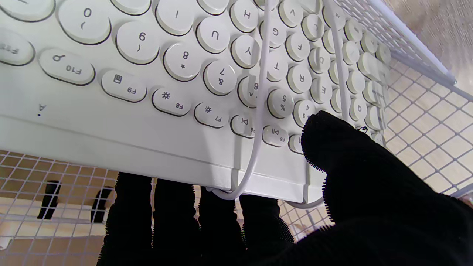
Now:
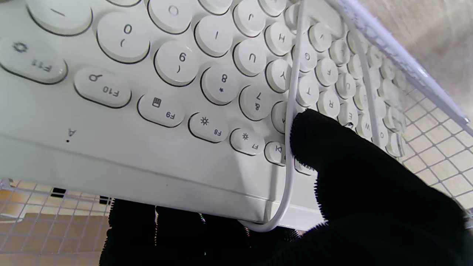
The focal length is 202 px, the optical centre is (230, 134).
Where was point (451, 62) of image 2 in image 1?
[428, 38]
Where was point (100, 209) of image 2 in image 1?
[92, 228]
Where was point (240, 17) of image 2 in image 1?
out of view
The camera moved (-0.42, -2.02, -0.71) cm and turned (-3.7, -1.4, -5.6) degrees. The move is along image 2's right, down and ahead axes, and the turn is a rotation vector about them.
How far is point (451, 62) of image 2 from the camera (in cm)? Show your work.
In image 1: (428, 38)
Lens distortion: too large to triangulate
Estimated depth ≈ 21.4 cm
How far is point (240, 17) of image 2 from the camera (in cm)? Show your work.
In image 1: out of view, so can't triangulate
Estimated depth ≈ 8.7 cm
